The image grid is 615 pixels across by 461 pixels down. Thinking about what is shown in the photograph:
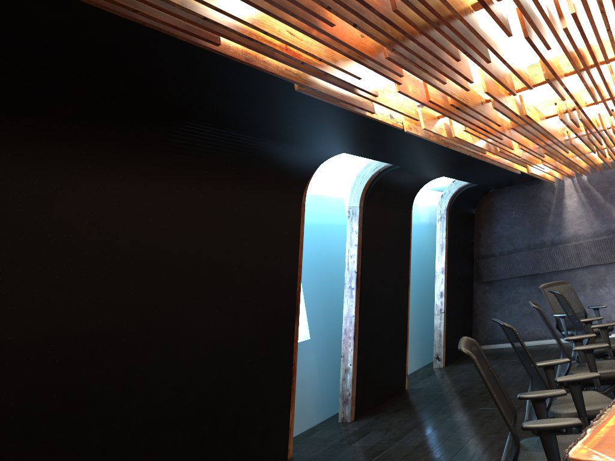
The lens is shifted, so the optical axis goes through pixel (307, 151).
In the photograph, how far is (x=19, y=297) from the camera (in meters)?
3.34

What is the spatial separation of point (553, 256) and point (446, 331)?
2577 millimetres

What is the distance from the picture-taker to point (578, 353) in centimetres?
521

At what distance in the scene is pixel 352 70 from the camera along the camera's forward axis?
10.9 ft

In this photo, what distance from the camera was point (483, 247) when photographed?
10.9 m

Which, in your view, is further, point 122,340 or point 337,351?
point 337,351

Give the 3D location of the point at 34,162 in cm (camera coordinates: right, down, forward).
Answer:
(-177, 7, 341)

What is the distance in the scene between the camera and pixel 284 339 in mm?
5580

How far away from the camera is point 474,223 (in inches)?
435

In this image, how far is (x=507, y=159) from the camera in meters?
6.94

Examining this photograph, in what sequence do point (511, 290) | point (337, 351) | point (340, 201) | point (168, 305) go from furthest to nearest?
point (511, 290)
point (340, 201)
point (337, 351)
point (168, 305)

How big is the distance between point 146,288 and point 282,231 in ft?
5.82

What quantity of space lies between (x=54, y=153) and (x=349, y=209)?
4318mm

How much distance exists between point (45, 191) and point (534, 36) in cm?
337

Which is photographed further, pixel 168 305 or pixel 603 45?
pixel 168 305

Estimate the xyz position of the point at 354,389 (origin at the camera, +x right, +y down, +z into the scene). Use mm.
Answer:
(601, 3074, 6806)

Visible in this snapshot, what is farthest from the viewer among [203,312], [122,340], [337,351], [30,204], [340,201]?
[340,201]

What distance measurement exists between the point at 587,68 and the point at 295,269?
346 centimetres

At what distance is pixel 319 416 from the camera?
6.99m

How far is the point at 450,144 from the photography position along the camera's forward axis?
5732mm

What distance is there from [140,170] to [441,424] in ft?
14.7

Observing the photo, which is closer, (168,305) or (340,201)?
(168,305)

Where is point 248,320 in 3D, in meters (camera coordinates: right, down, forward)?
(-0.57, 1.65, 5.12)
